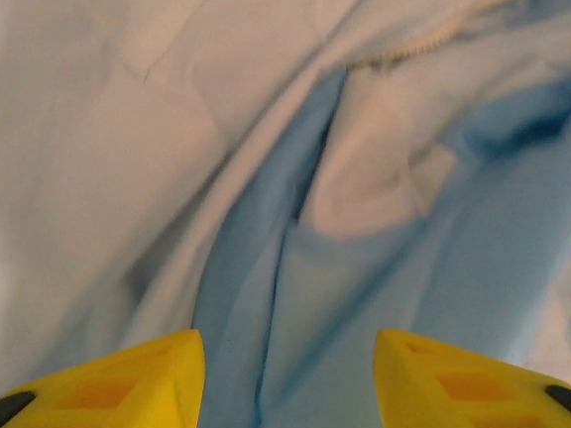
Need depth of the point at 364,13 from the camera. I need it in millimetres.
150 millimetres
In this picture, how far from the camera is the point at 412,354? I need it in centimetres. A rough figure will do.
8 centimetres
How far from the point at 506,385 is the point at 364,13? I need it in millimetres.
137 millimetres
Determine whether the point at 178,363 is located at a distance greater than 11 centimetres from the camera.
no
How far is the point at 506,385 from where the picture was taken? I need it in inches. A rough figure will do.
3 inches
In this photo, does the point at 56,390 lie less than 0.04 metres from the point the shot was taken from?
no
